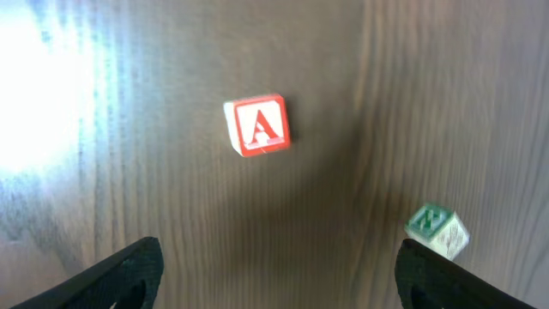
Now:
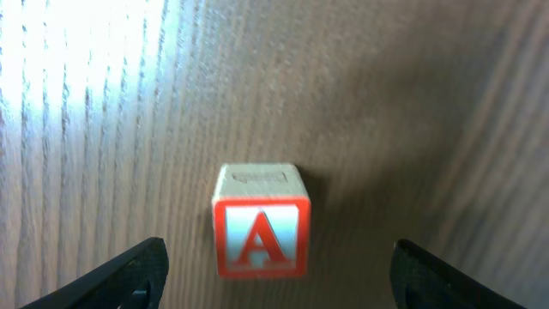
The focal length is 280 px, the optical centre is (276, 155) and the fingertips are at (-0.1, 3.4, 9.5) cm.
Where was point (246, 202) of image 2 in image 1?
[248, 102]
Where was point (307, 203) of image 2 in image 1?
[282, 100]
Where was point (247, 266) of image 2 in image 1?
[257, 144]
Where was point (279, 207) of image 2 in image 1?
[267, 103]
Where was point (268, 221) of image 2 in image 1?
[263, 115]
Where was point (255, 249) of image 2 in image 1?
[259, 133]
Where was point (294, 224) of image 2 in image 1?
[278, 113]
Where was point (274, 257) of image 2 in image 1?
[271, 136]
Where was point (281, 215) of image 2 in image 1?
[269, 109]
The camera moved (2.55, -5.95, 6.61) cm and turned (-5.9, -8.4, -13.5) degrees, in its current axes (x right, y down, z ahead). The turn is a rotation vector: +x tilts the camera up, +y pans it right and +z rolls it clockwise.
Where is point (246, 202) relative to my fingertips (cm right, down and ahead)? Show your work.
Match in image 1: (248, 102)
Lens distortion: small
Without the rotation = (248, 102) rotated by (5.9, 8.4, 13.5) degrees = (306, 71)
Disparity in y = 71 - 202 = -131 px
Pixels from centre = 71 - 155 = -84 px
Depth = (focal length * move down - pixels from centre * move ahead) / disparity = (280 * (-5.95) - (-84) * 6.61) / (-131) = (-1666 - (-555.24)) / (-131) = -1110.76 / (-131) = 8.5 cm
Right of the camera = (x - centre x) * depth / focal length = (246 - 276) * 8.5 / 280 = -0.9 cm
Down from the camera = (y - centre y) * depth / focal length = (202 - 155) * 8.5 / 280 = 1.4 cm
Offset = (right, down, depth) - fingertips = (-0.9, 1.4, 8.5) - (-0.1, 3.4, 9.5) = (-0.8, -2.0, -1.0) cm
Between the fingers? no
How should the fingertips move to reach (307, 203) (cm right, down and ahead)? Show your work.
Match in image 1: (282, 100)
Lens distortion: small
Without the rotation = (282, 100) rotated by (5.9, 8.4, 13.5) degrees = (341, 76)
Disparity in y = 76 - 203 = -127 px
Pixels from centre = 76 - 155 = -79 px
Depth = (focal length * move down - pixels from centre * move ahead) / disparity = (280 * (-5.95) - (-79) * 6.61) / (-127) = (-1666 - (-522.19)) / (-127) = -1143.81 / (-127) = 9.0 cm
Right of the camera = (x - centre x) * depth / focal length = (307 - 276) * 9.0 / 280 = 1.0 cm
Down from the camera = (y - centre y) * depth / focal length = (203 - 155) * 9.0 / 280 = 1.5 cm
Offset = (right, down, depth) - fingertips = (1.0, 1.5, 9.0) - (-0.1, 3.4, 9.5) = (1.1, -1.9, -0.5) cm
Between the fingers? no
